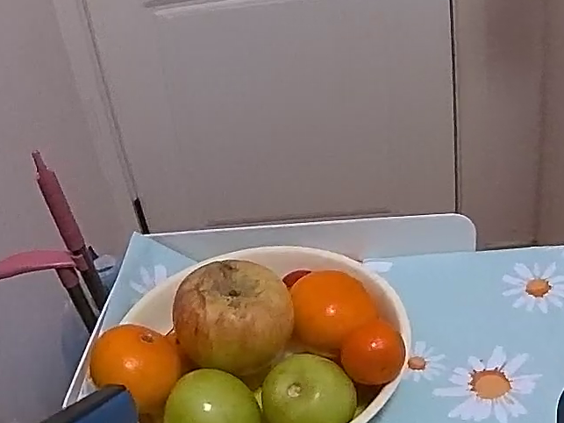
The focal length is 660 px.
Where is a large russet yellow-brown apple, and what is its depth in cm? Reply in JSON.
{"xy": [232, 304], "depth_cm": 36.8}
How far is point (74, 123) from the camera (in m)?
1.333
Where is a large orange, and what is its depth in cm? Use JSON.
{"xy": [331, 308], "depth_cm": 41.0}
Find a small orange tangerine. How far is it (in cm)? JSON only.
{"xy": [374, 351], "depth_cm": 36.4}
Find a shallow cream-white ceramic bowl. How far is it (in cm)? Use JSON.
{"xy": [388, 394], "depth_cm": 36.8}
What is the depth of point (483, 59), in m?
1.306
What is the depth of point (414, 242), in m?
0.513
